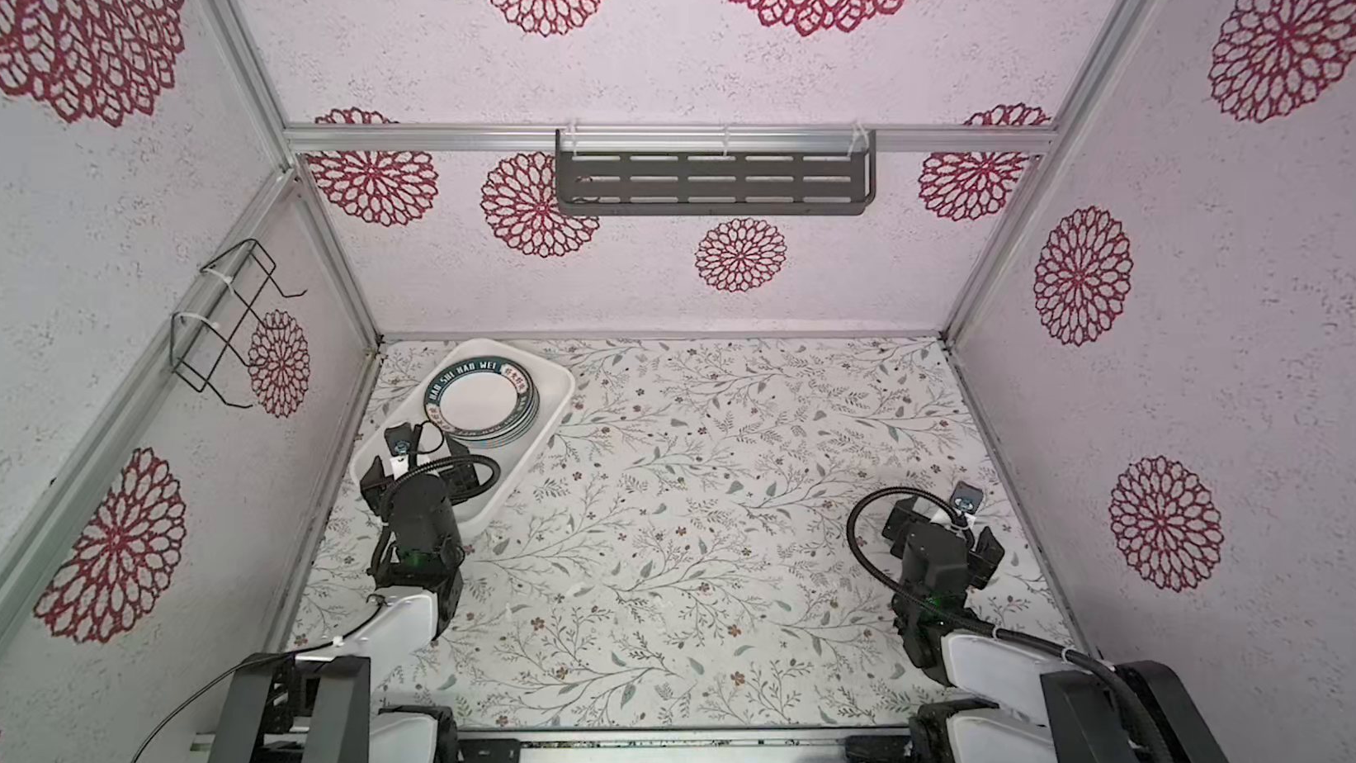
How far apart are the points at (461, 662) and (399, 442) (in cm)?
33.6
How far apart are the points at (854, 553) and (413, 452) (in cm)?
53.8
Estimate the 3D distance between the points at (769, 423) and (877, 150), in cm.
47.8
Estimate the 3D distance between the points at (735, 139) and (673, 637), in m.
0.748
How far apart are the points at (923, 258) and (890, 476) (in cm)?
43.2
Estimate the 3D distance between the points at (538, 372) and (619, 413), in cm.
16.6
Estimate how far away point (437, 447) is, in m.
0.718
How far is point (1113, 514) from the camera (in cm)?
88.1
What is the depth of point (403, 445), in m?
0.719
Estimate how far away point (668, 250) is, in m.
1.146
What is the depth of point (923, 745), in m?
0.678
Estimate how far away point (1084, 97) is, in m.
0.895
